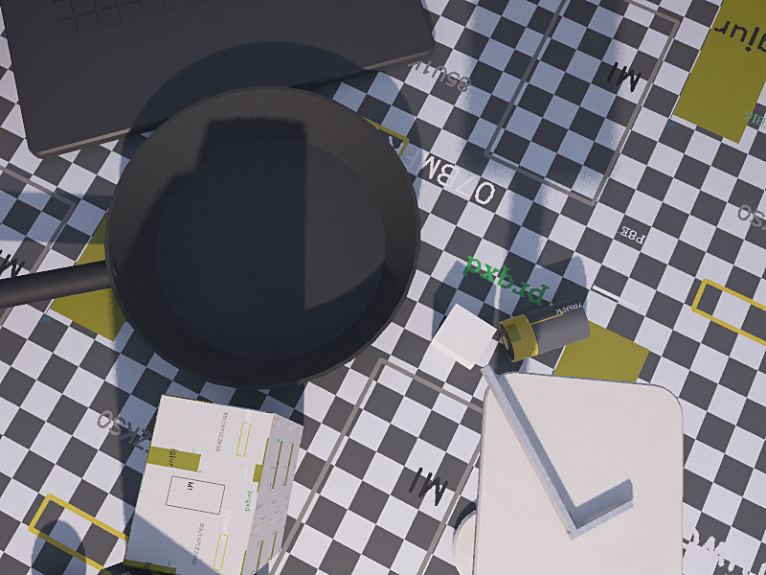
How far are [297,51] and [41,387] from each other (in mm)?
344

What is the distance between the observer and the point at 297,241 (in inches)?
24.39

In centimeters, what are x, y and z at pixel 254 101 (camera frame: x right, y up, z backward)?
(-10.3, 14.9, -61.2)

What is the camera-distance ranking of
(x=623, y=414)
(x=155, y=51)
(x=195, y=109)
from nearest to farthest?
(x=623, y=414) → (x=195, y=109) → (x=155, y=51)

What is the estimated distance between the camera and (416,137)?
644mm

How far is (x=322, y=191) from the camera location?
629 millimetres

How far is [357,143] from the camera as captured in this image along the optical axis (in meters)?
0.614

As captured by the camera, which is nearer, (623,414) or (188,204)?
(623,414)

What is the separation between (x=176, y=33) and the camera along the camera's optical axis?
65.3 centimetres

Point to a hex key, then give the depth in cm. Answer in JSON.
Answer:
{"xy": [543, 471], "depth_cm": 33.4}

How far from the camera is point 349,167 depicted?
634 mm

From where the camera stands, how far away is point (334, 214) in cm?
62.5

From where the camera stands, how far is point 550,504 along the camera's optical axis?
0.335 metres

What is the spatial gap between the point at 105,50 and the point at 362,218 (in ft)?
0.866

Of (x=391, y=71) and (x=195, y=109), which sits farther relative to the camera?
(x=391, y=71)

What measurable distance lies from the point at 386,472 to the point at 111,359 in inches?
9.18

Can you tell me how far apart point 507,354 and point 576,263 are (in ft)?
0.314

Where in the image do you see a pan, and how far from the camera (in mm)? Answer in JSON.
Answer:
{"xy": [254, 240], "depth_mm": 620}

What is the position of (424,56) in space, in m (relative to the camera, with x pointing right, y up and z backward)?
(0.036, 0.197, -0.652)
